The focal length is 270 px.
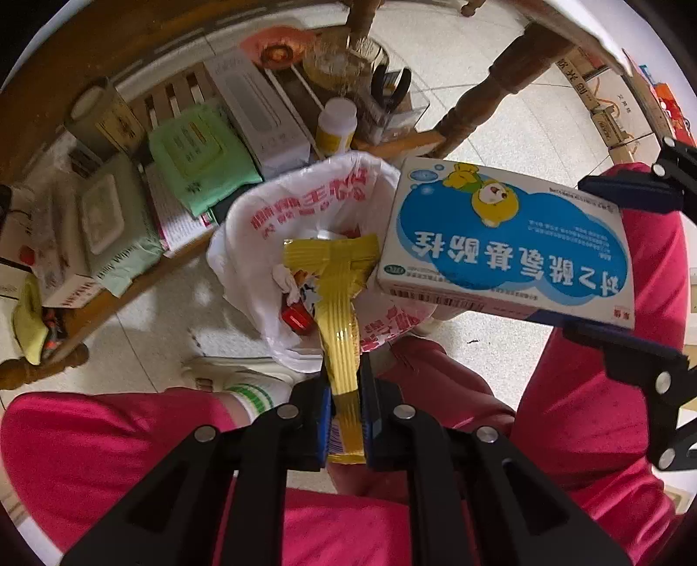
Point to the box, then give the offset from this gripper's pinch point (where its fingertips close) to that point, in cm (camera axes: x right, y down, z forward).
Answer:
(510, 240), offset (5.8, -5.3, -5.1)

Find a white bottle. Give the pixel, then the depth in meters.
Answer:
[338, 126], 0.280 meters

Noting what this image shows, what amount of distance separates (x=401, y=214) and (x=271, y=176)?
0.871 feet

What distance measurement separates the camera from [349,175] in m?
0.334

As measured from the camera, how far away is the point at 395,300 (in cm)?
37.9

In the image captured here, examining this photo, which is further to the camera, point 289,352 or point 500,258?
point 289,352

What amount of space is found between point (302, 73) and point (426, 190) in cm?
44.0

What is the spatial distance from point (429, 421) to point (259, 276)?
283mm

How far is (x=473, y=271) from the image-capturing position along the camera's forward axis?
80 millimetres

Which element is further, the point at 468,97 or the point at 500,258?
the point at 468,97

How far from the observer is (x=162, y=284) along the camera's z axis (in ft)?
1.502

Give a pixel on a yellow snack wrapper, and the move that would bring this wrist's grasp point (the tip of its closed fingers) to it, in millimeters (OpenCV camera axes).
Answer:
(338, 301), offset (-3, -32, -33)

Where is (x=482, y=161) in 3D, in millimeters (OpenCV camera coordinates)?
(384, -369, 617)

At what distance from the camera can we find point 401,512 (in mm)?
150

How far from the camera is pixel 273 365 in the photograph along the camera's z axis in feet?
1.573

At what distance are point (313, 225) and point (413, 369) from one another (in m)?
0.283

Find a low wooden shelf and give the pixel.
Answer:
[79, 331]

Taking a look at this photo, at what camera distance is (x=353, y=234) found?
1.649 feet

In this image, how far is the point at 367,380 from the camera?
0.094 m

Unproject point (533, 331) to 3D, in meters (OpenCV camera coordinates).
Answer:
(0.549, 0.115, 0.637)
